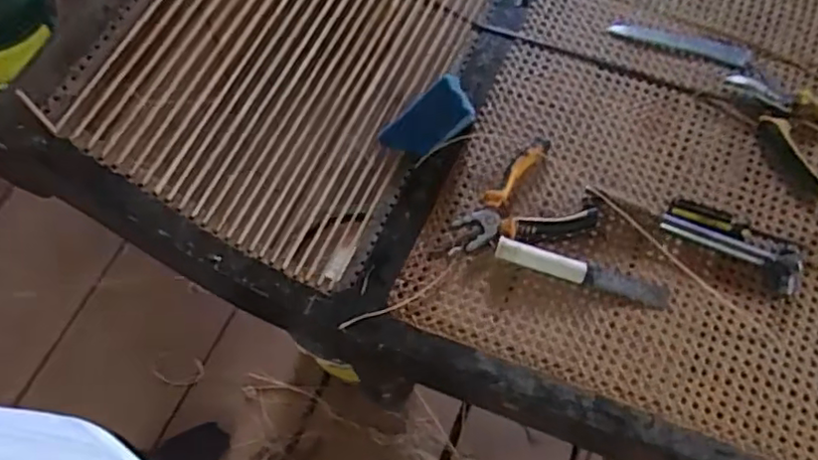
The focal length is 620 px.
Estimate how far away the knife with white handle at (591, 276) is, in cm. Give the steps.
Opposite edges: (495, 245), (668, 301)
True size across the line of sight ≈ 18.9 cm
Size in the image = sqrt((668 - 495)^2 + (301 - 245)^2) = 182 px
Depth = focal length * true size / size in the image = 620 * 18.9 / 182 = 64.4 cm
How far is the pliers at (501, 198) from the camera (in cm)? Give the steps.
Opposite edges: (447, 251), (599, 211)
True size across the line of sight ≈ 17.2 cm
Size in the image = sqrt((599 - 447)^2 + (251 - 211)^2) = 157 px
Depth = focal length * true size / size in the image = 620 * 17.2 / 157 = 67.9 cm
